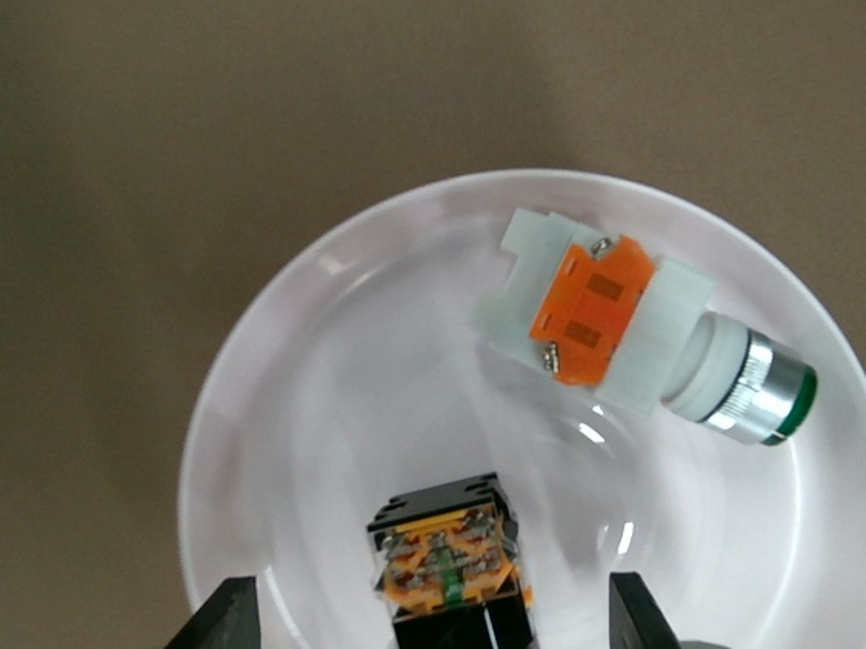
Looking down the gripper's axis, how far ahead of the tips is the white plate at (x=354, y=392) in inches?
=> about 0.4 inches
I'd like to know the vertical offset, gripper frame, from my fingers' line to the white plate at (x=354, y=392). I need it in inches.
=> up 2.0 inches
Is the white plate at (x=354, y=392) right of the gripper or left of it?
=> left
